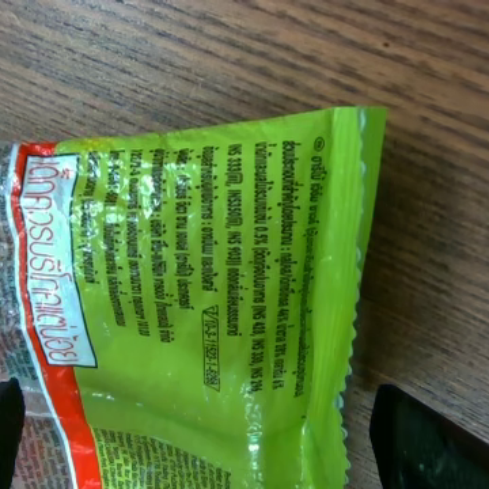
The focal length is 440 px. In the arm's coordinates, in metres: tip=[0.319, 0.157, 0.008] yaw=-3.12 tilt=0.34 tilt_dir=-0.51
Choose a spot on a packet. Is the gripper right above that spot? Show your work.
Packet: at (124, 270)
Where the gripper would land: (195, 405)
Gap right in the picture ≈ -0.013 m
Gap up in the picture ≈ 0.030 m
Picture right, in the arm's axes = (cos(yaw), sin(yaw)) = (cos(-3.12), sin(-3.12)) = (-1.000, -0.022)
Picture up, in the arm's axes = (-sin(yaw), cos(yaw)) = (0.022, -1.000)
Move = gap right * picture right + gap up * picture up = -0.013 * (-1.000, -0.022) + 0.030 * (0.022, -1.000) = (0.014, -0.030) m
Target = tip + move = (0.319, 0.157) + (0.014, -0.030) = (0.333, 0.127) m
Distance to move = sqrt(0.014^2 + (-0.030)^2) = 0.033 m
Lined up (within 0.02 m)? 0.033 >= 0.02, so no
